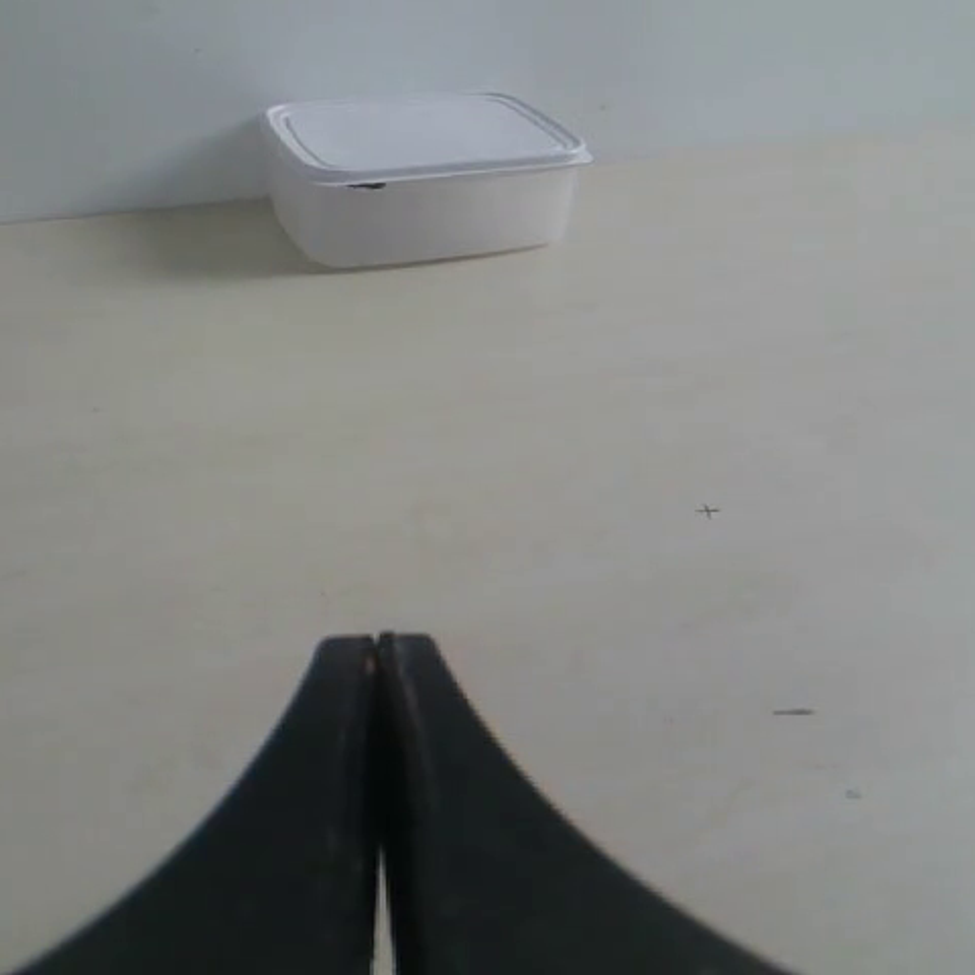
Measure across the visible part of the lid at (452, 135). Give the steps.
Real size: about 18.2 cm
Opposite edges: (280, 145), (564, 129)
Apparent size = sqrt((564 - 280)^2 + (145 - 129)^2) = 284 px
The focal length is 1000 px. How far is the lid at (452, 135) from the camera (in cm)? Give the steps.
Depth = focal length * real size / apparent size = 1000 * 18.2 / 284 = 64.1 cm
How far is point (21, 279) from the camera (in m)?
0.572
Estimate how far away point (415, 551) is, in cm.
39.4
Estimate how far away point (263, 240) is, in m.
0.630
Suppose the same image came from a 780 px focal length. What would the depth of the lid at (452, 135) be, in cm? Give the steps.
Depth = focal length * real size / apparent size = 780 * 18.2 / 284 = 50.0 cm
